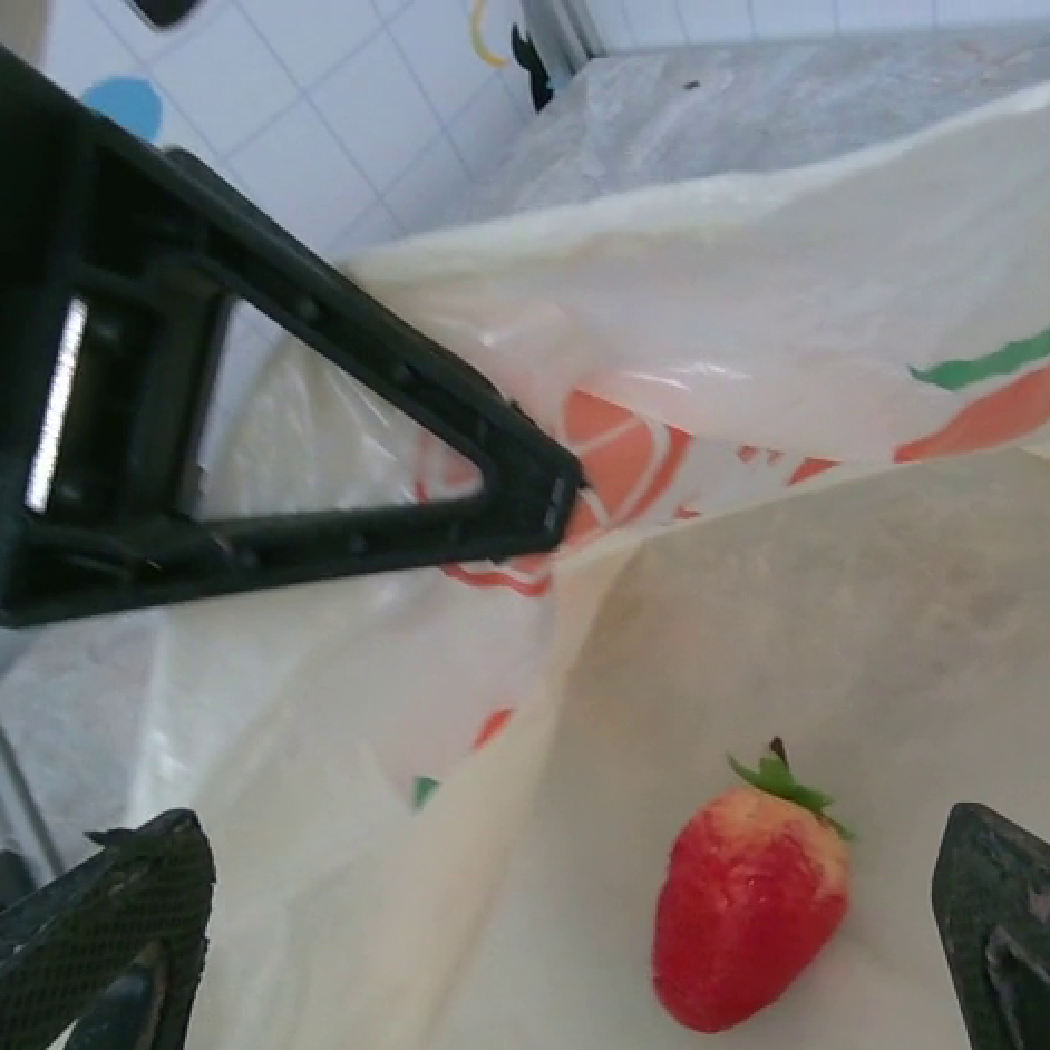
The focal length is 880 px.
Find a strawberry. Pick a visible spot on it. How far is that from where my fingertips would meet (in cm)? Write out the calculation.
Where the fingertips would meet: at (573, 855), depth ≈ 9.5 cm
Strawberry: at (747, 910), depth ≈ 26.3 cm
Forward = object depth - fingertip depth = 26.3 - 9.5 = 16.8 cm
Right of the fingertips ≈ 5.7 cm
Down from the fingertips ≈ 7.9 cm
Distance = √(forward² + right² + down²) = √(16.8² + 5.7² + 7.9²) = 19.4 cm
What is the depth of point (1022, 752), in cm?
28.8
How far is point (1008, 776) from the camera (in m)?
0.286
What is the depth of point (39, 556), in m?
0.108
